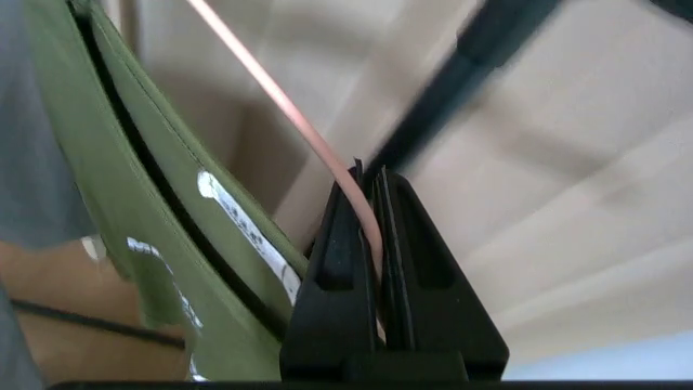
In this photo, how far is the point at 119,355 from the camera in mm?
810

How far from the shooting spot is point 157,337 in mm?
866

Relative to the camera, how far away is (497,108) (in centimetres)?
37.2

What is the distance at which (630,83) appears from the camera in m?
0.324

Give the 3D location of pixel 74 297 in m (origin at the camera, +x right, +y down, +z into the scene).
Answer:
(-0.621, 0.240, 0.819)

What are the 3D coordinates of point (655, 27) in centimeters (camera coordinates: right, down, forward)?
(25.2, -13.3, 27.9)

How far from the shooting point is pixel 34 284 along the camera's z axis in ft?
2.636

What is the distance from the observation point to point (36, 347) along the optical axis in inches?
29.68

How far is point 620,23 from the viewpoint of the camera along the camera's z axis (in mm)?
280

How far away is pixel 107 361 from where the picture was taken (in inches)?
31.35

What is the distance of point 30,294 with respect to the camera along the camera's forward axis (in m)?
0.795

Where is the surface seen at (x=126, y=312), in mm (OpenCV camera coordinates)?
(-519, 286, 851)
